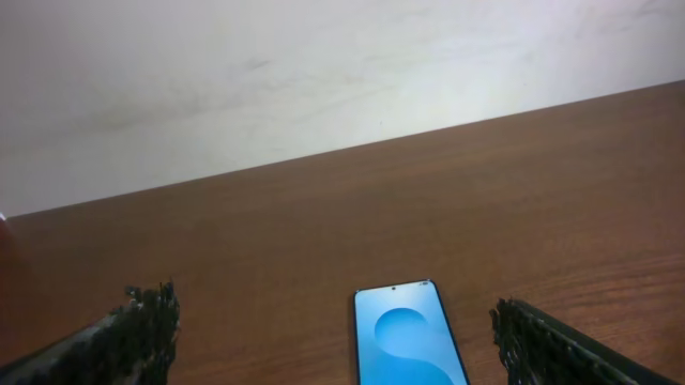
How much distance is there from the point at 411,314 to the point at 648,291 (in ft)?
0.624

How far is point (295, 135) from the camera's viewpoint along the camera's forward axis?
0.611m

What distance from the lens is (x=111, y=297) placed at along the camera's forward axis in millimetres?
387

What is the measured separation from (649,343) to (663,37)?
62.9 centimetres

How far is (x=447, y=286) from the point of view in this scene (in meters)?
0.320

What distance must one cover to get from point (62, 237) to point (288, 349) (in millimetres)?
456

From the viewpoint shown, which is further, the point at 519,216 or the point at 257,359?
the point at 519,216

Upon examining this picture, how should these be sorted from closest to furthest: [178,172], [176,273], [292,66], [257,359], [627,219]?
[257,359]
[627,219]
[176,273]
[292,66]
[178,172]

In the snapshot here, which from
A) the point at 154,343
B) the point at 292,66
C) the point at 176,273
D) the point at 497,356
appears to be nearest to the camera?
the point at 154,343

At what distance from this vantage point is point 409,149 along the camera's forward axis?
0.585 metres

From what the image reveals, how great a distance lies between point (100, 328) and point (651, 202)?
0.482 m

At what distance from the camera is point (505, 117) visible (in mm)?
632

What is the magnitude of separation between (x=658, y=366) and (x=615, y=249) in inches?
4.66

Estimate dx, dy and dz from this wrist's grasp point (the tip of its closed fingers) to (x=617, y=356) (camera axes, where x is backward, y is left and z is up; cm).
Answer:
(3.0, -5.3, 0.3)

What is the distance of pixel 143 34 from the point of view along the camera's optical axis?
1.662 feet

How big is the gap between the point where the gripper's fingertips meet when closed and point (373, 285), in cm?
25.0

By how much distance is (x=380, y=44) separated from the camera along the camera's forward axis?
555 millimetres

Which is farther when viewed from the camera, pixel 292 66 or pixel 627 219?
pixel 292 66

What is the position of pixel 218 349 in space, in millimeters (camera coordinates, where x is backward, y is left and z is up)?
(-303, 109, -137)

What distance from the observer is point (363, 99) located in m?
0.595

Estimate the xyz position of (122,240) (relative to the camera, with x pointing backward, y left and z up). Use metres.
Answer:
(-0.491, 0.314, -0.067)

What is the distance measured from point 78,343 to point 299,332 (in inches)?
10.18

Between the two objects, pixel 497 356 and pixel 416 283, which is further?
pixel 416 283

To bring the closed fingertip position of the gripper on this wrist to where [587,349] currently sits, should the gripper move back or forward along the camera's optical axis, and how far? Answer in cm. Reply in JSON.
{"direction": "back", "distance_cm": 2.7}

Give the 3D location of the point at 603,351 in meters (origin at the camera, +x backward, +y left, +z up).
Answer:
(-0.067, -0.051, -0.031)

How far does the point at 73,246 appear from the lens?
0.500 meters

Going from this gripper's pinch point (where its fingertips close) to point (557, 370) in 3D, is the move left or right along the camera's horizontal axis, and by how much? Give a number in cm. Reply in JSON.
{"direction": "right", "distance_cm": 4.8}
